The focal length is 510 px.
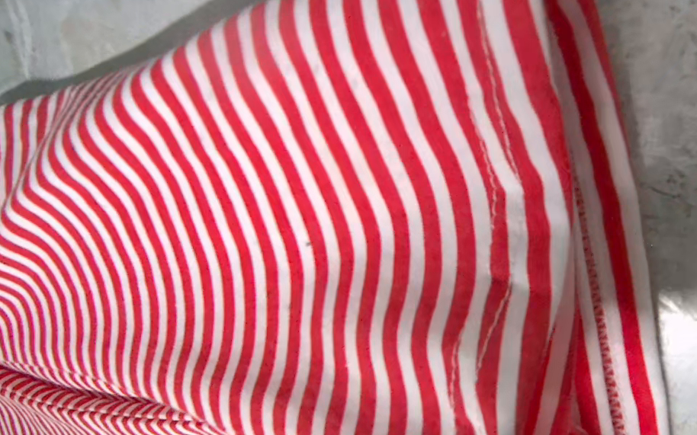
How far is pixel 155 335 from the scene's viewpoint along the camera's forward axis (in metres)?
0.22

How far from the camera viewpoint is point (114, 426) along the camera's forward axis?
0.27 meters

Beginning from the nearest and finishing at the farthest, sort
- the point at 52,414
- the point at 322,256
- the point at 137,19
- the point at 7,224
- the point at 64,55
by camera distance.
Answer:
the point at 322,256 < the point at 137,19 < the point at 64,55 < the point at 7,224 < the point at 52,414

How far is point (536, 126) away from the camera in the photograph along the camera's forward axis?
0.10m

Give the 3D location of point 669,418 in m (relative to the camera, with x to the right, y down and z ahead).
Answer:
(0.075, 0.045, 0.107)

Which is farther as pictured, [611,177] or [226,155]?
[226,155]

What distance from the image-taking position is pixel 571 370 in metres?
0.10

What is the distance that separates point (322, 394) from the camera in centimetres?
16.4

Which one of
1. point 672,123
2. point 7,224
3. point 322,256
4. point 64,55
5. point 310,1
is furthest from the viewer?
point 7,224

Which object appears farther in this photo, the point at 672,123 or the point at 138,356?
the point at 138,356

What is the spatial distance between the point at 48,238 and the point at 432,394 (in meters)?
0.17

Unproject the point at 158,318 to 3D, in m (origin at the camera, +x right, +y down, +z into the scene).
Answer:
(-0.062, 0.033, 0.212)

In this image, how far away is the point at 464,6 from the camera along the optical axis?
0.10 m

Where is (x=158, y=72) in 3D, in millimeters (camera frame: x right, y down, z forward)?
(-49, -38, 164)

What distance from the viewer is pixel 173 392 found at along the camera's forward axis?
21.3 centimetres

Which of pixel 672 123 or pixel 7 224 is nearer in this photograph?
pixel 672 123

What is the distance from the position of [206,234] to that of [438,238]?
84 millimetres

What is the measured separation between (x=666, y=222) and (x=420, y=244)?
5.8 cm

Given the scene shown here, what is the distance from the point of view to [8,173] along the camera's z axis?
0.24 meters

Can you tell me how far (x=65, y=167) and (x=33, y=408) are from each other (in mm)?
155

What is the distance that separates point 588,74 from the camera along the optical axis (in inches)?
3.66

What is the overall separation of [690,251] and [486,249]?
4.4cm

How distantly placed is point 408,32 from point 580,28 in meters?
0.04
